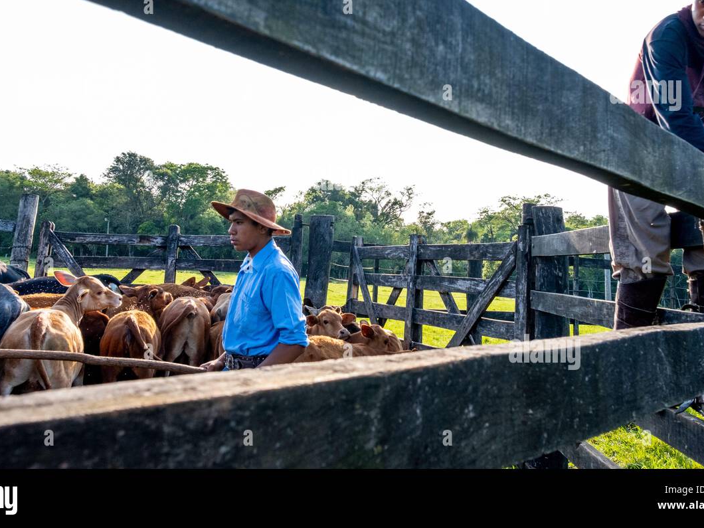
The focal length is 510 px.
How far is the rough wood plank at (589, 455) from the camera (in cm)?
302.0
